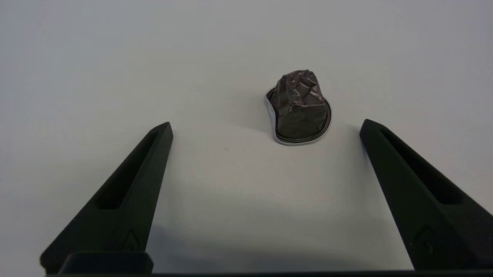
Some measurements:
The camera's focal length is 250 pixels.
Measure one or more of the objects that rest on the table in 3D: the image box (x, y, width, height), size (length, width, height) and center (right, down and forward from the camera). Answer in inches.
crushed brown coffee capsule: [266, 70, 66, 75]; [1.1, 1.1, 1.2]; [1.0, -0.6, 4.8] in

